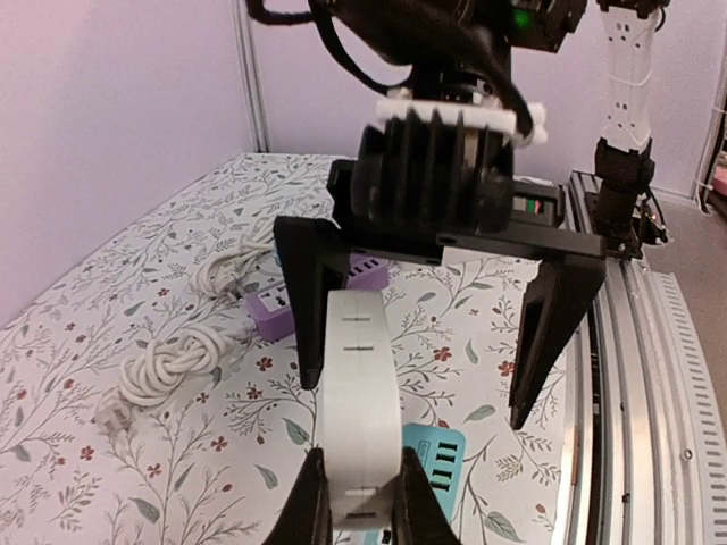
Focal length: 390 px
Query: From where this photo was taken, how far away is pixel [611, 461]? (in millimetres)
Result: Pixel [611, 461] sits about 239 millimetres away.
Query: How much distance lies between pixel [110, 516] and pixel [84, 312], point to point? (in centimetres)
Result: Around 30.3 centimetres.
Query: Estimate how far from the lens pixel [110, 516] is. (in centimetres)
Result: 22.0 centimetres.
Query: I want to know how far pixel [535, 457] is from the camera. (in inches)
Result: Looks like 10.1 inches.
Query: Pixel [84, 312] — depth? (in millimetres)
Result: It's about 429 millimetres away.
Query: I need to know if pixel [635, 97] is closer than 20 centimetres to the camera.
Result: No.
